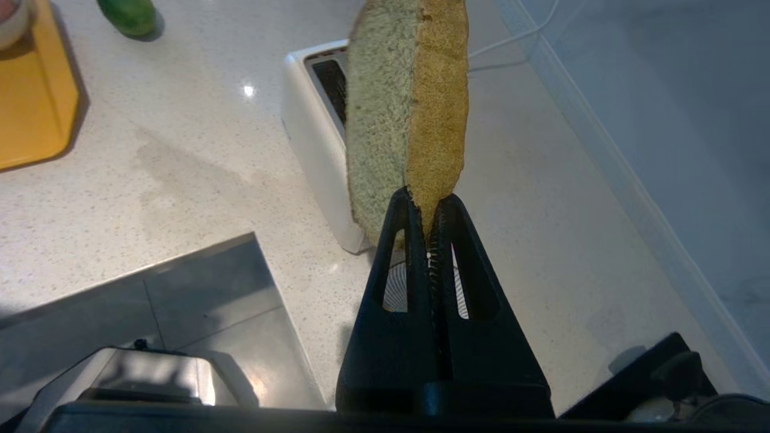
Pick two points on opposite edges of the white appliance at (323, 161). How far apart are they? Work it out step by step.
True size: about 22.7 cm
Endpoints: (310, 48), (332, 232)
Size in the image = sqrt((332 - 310)^2 + (232 - 48)^2) = 185 px
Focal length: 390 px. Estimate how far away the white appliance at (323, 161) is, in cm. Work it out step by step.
Depth = focal length * true size / size in the image = 390 * 22.7 / 185 = 47.9 cm
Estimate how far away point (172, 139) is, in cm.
53.6
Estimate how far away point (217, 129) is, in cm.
55.9
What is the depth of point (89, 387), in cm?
92.9
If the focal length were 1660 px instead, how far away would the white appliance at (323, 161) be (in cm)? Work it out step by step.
Depth = focal length * true size / size in the image = 1660 * 22.7 / 185 = 203.7 cm
